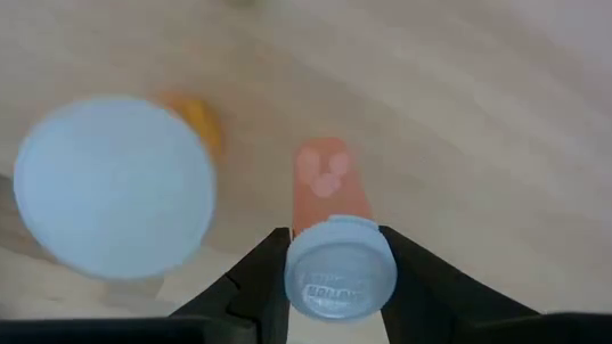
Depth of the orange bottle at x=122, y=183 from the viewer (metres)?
0.088 metres.
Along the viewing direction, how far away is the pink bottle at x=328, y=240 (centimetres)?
8.0 centimetres.
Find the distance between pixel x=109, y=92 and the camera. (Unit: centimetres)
13.9 centimetres.
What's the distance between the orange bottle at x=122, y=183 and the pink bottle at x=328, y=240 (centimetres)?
5.1 centimetres.
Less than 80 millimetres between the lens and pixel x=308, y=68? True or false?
False.
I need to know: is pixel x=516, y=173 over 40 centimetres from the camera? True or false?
False.
